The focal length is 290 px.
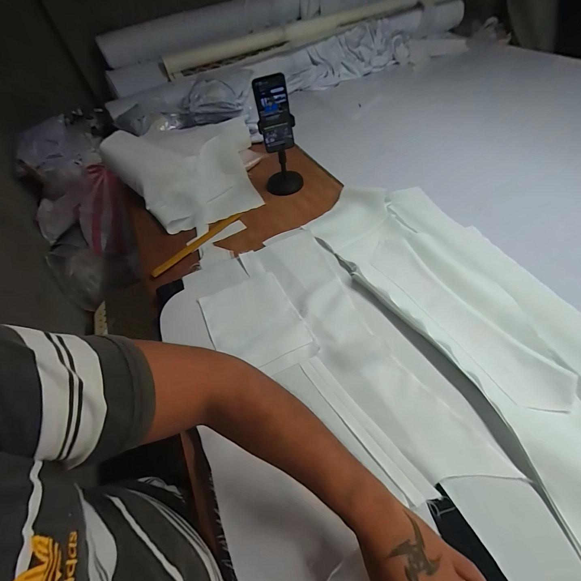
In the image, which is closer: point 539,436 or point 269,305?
point 539,436

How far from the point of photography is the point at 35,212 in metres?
1.085

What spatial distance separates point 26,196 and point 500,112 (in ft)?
7.024

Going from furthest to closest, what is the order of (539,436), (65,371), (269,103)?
(269,103) → (539,436) → (65,371)

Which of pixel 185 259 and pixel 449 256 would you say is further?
pixel 185 259

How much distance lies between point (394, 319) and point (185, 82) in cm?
131.5

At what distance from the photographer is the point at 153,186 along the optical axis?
34.11 inches

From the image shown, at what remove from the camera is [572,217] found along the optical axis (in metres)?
1.538

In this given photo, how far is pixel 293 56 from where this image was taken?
4.178ft

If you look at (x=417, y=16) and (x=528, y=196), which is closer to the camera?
(x=417, y=16)

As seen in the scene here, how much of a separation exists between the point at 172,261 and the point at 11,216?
766mm

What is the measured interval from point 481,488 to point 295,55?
1.589 meters

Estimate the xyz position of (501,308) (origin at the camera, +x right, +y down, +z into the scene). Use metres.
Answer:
(0.400, 0.034, 0.551)

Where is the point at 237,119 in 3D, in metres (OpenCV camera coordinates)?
(-0.185, -0.599, 1.020)

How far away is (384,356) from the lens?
1.665 ft

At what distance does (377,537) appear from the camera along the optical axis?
0.960 ft

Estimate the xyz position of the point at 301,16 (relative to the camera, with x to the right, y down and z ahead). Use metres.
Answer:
(0.052, -1.286, 1.365)

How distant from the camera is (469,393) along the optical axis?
1.478 ft

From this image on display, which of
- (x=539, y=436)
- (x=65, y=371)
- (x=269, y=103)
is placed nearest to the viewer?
(x=65, y=371)

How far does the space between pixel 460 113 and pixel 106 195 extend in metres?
1.684

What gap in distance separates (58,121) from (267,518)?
157.3 cm

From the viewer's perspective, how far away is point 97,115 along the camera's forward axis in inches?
51.38

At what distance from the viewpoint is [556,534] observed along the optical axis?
352 mm
